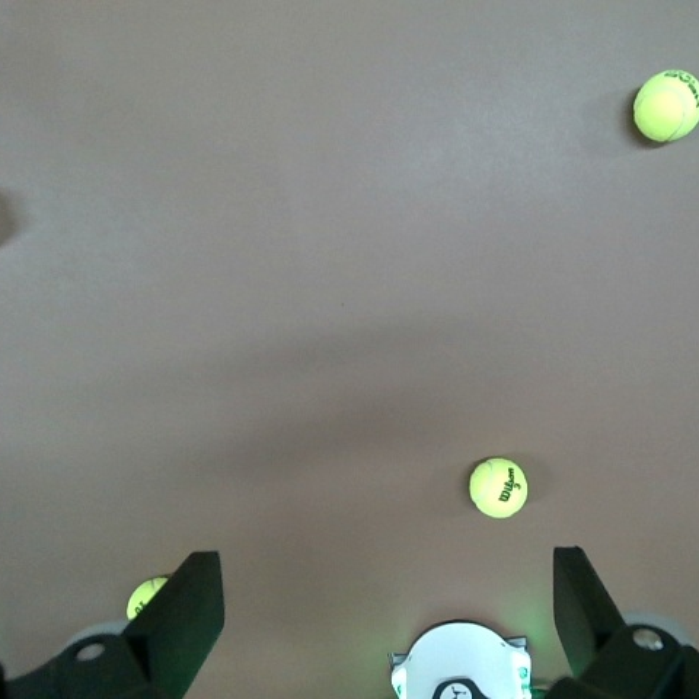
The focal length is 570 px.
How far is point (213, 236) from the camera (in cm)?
63.5
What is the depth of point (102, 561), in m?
0.733
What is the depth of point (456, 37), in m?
0.583
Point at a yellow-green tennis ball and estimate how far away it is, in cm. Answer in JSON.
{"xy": [670, 102], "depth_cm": 54.6}
